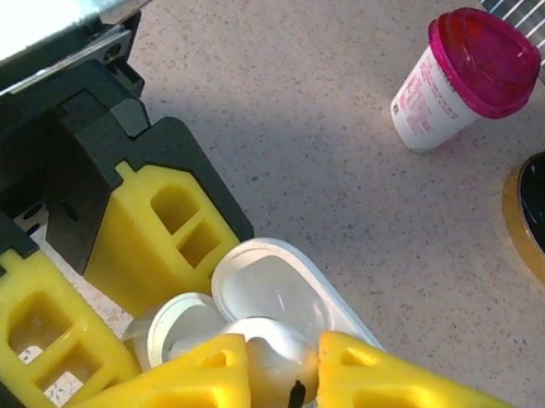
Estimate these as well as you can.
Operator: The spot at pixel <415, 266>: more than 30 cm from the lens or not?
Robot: Yes.
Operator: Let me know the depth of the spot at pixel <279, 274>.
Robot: 11 cm.
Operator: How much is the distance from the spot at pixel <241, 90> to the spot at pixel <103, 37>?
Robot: 31 cm.
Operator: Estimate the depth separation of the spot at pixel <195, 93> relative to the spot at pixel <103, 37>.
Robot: 28 cm.
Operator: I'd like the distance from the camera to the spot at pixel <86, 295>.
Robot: 31 cm.
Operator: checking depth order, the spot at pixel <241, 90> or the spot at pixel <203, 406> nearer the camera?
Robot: The spot at pixel <203, 406>.
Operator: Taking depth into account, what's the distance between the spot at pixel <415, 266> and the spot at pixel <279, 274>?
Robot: 32 cm.
